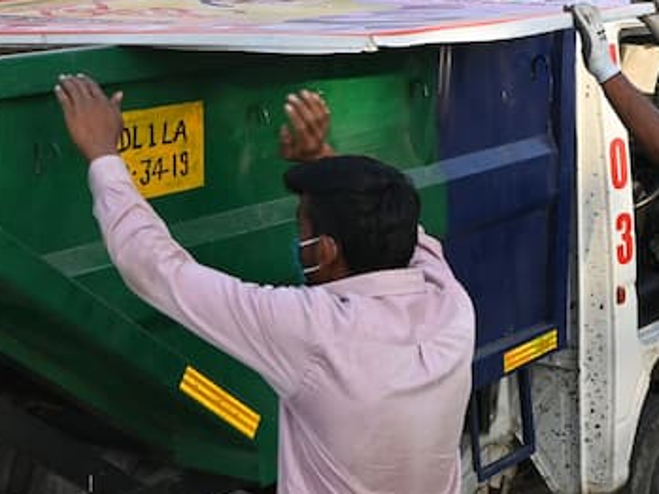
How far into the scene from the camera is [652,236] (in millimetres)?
5095

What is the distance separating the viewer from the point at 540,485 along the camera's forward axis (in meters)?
4.77

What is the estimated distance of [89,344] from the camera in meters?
2.90

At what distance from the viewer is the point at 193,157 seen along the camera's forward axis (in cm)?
311

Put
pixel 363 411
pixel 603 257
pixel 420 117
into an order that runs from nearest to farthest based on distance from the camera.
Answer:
1. pixel 363 411
2. pixel 420 117
3. pixel 603 257

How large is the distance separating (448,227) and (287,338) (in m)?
1.25

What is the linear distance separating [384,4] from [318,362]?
1.33 metres

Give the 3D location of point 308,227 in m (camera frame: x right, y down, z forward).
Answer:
(-0.04, -0.04, 2.62)

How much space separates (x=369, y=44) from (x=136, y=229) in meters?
0.53

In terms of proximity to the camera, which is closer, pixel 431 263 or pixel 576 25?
pixel 431 263

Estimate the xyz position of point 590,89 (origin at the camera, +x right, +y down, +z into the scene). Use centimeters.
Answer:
(75, -45, 429)

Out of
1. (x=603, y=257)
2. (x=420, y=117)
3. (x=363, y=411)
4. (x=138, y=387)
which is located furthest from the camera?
(x=603, y=257)

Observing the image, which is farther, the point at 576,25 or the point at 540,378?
the point at 540,378

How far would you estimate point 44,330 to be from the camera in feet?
9.48

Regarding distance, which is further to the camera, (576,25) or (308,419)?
(576,25)

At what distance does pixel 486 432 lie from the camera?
4325 mm

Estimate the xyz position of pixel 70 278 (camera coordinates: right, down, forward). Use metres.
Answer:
(-0.50, 0.06, 2.85)

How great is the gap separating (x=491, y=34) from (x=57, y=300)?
40.7 inches

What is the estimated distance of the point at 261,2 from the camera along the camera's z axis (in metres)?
3.60

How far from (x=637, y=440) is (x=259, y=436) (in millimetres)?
2011

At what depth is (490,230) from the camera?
395 centimetres

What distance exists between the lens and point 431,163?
12.2 ft

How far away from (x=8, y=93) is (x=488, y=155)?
5.32 feet
